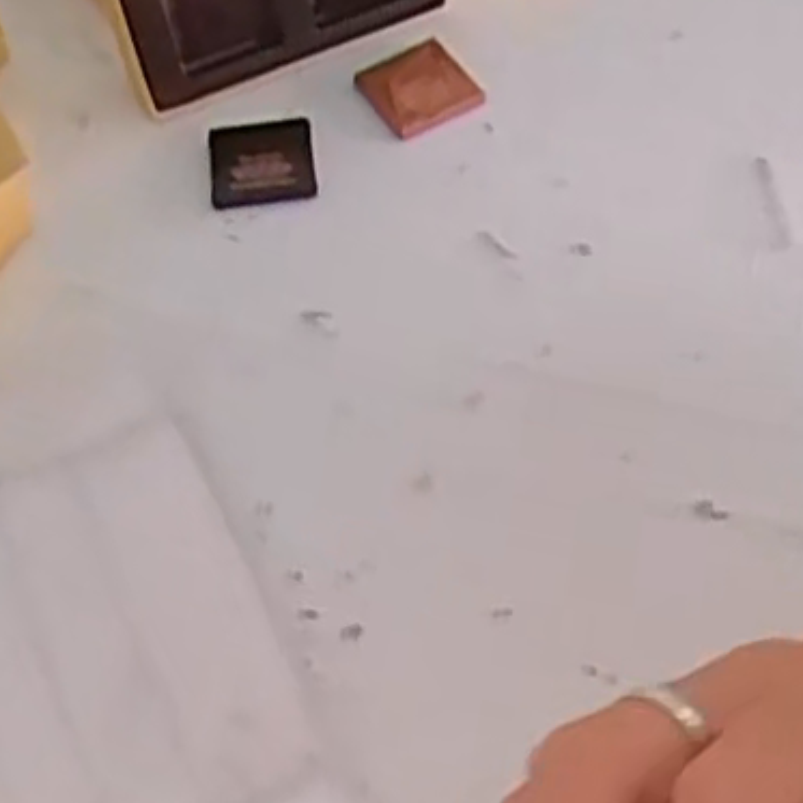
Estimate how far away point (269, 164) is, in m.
0.424
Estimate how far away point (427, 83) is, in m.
0.438
